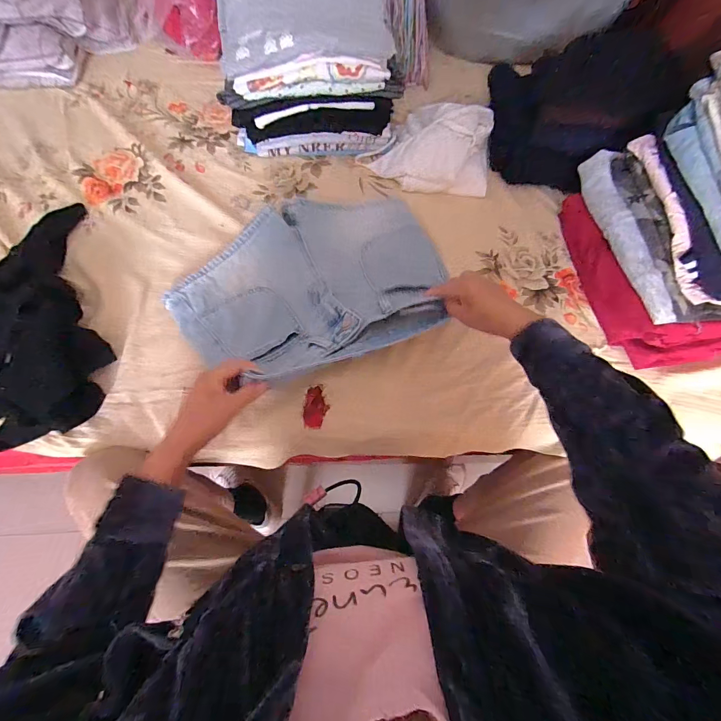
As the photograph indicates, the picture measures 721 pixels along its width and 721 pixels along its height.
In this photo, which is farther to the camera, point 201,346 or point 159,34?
point 159,34

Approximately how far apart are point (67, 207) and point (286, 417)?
0.612 metres

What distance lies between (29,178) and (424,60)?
0.909 meters

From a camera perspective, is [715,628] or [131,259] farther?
[131,259]

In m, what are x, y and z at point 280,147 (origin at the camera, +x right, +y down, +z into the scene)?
(-0.170, -0.450, 0.725)

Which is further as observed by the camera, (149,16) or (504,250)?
(149,16)

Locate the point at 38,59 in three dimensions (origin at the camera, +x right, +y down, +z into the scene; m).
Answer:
(-0.746, -0.699, 0.795)

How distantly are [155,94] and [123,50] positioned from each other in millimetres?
201

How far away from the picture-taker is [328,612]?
0.204 metres

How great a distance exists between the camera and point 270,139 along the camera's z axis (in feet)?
2.333

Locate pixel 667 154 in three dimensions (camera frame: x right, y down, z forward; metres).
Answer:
(0.449, -0.302, 0.502)

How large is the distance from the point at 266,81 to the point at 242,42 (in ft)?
0.225

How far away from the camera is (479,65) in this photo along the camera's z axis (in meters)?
0.895

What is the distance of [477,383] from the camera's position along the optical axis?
545 millimetres

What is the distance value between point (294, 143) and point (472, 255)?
442mm

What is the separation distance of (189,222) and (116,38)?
0.720 m

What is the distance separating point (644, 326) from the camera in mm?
531

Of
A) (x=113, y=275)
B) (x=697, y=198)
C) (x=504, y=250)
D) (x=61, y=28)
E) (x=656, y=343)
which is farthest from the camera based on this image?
(x=61, y=28)

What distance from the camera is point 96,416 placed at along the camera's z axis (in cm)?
50.4

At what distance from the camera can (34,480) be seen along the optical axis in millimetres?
1286

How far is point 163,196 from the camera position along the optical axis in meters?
0.691

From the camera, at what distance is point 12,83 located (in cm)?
83.2

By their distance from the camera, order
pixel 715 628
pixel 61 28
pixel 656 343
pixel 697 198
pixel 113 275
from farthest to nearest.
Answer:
pixel 61 28
pixel 113 275
pixel 656 343
pixel 697 198
pixel 715 628
